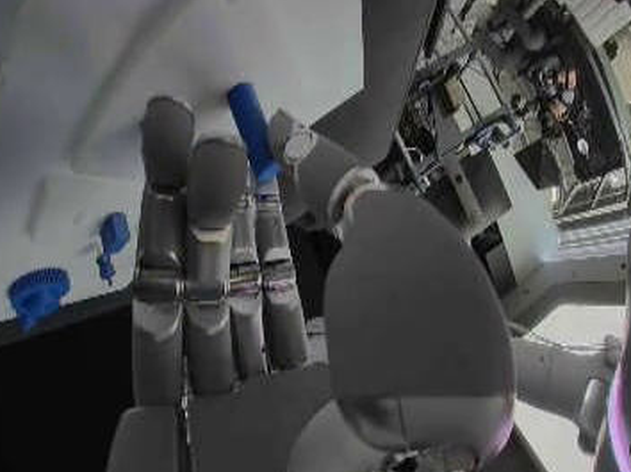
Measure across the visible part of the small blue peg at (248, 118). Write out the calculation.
True span ≈ 4.5 cm
Edge pixels: (237, 84), (269, 178)
Span in pixels = sqrt((269 - 237)^2 + (178 - 84)^2) = 99 px
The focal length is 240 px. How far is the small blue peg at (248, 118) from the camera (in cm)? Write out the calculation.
Depth = focal length * true span / span in pixels = 240 * 4.5 / 99 = 10.9 cm
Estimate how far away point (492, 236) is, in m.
2.801
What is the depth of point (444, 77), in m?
1.052
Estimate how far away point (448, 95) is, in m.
1.054
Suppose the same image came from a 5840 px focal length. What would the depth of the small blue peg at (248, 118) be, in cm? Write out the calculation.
Depth = focal length * true span / span in pixels = 5840 * 4.5 / 99 = 265.5 cm
